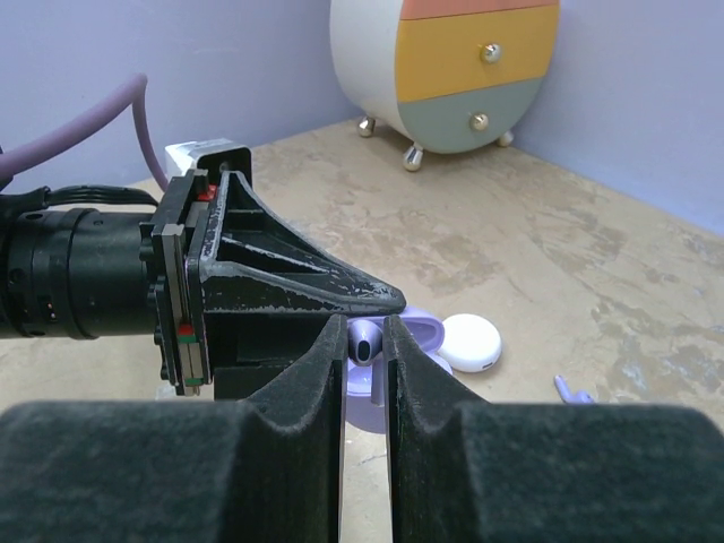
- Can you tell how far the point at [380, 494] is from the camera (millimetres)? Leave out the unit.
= 263
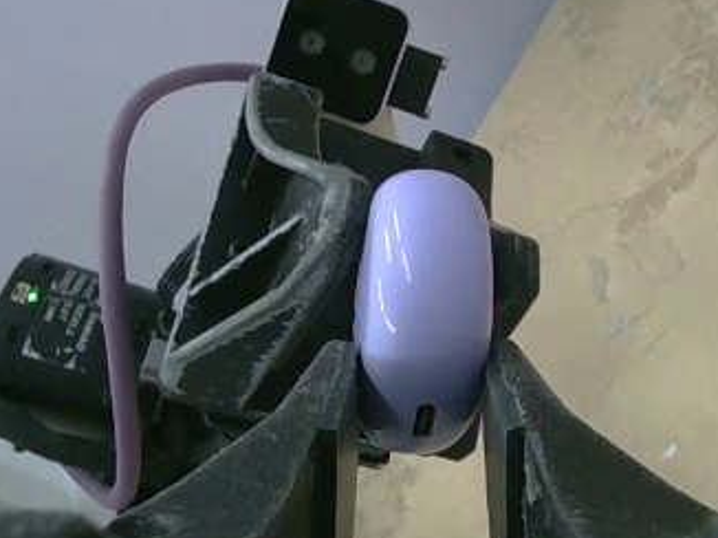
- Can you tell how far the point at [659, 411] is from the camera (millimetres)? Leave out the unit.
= 377
